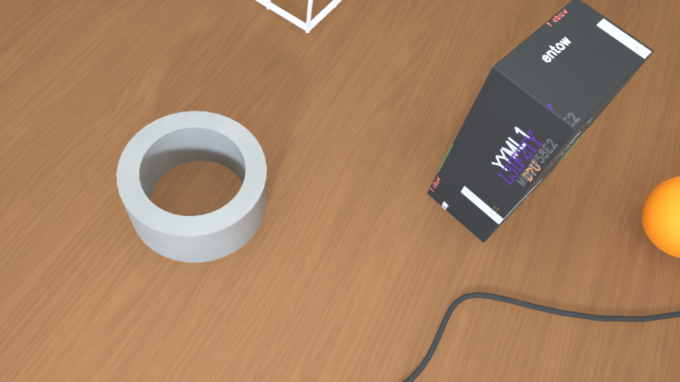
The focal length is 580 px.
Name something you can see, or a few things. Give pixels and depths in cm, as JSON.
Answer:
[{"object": "box", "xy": [533, 114], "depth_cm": 35.2}]

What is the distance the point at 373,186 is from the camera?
0.490 m

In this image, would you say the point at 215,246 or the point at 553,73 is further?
the point at 215,246

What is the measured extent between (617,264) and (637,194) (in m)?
0.078

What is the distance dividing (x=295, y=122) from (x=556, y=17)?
23.2cm

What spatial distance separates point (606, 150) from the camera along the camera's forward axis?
21.23 inches

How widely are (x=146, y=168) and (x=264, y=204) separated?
0.304 ft

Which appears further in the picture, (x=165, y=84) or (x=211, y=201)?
(x=165, y=84)

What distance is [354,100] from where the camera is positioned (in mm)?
533

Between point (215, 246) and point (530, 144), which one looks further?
point (215, 246)

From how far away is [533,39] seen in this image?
1.205ft

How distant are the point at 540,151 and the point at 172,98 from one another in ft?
1.036

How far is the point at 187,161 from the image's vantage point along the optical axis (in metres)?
0.478

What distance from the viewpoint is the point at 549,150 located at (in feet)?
1.182

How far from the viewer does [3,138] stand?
470mm

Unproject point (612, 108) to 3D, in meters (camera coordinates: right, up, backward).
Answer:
(0.268, 0.081, -0.566)

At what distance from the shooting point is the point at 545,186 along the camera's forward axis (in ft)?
1.677

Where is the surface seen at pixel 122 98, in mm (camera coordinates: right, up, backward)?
(-190, 80, -503)
